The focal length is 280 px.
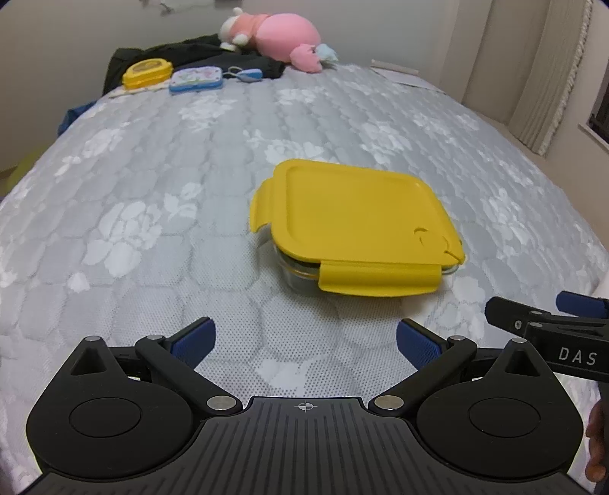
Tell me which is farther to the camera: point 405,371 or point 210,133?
point 210,133

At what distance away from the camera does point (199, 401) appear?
0.061m

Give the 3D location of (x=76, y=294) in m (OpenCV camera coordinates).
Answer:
(-0.237, 0.044, 0.225)

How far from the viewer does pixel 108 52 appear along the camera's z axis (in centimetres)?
87.4

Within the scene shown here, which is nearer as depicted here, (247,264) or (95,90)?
(247,264)

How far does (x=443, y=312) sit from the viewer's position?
0.273 meters

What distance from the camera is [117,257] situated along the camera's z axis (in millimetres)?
264

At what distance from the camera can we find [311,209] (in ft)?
0.846

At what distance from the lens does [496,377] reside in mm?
62

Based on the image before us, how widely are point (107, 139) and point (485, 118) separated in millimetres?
1803

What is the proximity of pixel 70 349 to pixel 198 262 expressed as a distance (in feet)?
0.534

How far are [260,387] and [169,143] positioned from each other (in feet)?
1.391

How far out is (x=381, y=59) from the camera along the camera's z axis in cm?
114.3

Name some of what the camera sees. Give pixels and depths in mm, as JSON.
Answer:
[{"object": "flat yellow plastic lid", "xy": [358, 224], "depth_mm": 256}, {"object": "pink plush toy", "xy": [277, 34], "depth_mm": 803}, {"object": "small yellow lidded box", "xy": [146, 72], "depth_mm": 621}]

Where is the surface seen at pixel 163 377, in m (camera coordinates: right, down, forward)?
(-0.042, 0.037, 0.071)

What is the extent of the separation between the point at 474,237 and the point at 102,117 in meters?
0.819

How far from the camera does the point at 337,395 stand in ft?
0.684

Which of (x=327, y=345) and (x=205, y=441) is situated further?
(x=327, y=345)
